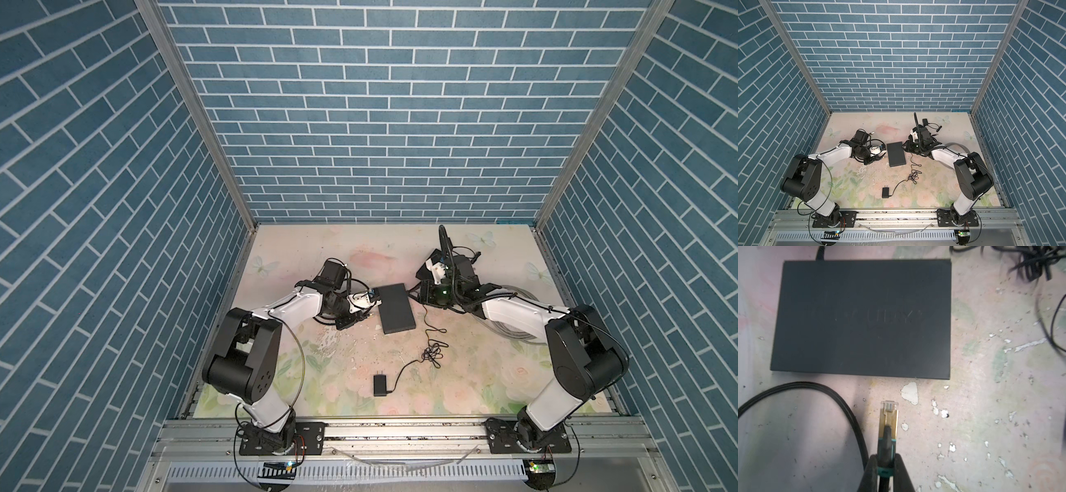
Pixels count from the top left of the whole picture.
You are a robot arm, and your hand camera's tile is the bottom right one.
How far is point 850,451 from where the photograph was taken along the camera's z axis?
0.126 meters

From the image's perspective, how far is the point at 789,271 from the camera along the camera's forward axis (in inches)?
5.01

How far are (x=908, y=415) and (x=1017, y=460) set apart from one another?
0.351ft

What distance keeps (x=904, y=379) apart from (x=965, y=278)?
12.3cm

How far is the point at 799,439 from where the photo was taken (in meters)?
0.124

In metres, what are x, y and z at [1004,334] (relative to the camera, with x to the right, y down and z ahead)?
(0.101, -0.032, 0.158)

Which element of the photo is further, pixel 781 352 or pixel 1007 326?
pixel 1007 326

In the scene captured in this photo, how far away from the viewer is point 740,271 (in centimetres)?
15.2

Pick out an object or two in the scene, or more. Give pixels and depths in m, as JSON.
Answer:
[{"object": "plug", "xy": [889, 414], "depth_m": 0.096}, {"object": "switch", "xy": [863, 318], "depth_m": 0.125}]

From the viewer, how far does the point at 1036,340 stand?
6.25 inches

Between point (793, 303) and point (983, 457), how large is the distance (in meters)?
0.225

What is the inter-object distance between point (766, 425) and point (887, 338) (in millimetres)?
152

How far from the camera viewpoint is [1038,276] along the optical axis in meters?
0.168

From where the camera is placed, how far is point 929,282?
0.445 ft

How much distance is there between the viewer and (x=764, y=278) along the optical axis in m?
0.152

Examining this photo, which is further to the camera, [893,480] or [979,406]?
[979,406]

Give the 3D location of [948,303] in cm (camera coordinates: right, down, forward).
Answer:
(4.0, -5.3, 13.2)

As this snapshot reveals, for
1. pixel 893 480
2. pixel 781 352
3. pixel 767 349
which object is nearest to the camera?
pixel 893 480
